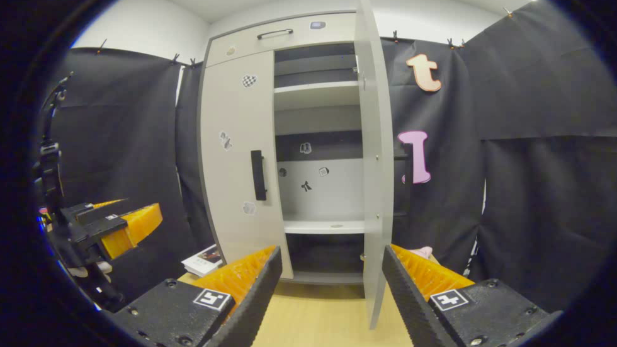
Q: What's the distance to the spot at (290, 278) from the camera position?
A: The depth is 63.6cm.
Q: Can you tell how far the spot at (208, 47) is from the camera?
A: Around 50.8cm.
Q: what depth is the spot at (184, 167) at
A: That's 106.2cm.
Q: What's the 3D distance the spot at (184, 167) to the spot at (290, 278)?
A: That's roughly 92.8cm.
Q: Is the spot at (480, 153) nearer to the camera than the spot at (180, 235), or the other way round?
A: Closer: the spot at (480, 153)
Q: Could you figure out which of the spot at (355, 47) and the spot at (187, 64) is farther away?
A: That would be the spot at (187, 64).
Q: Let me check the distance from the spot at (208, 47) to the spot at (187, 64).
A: Straight line: 73.8cm.
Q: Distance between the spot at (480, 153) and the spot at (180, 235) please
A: My estimate is 185.2cm.
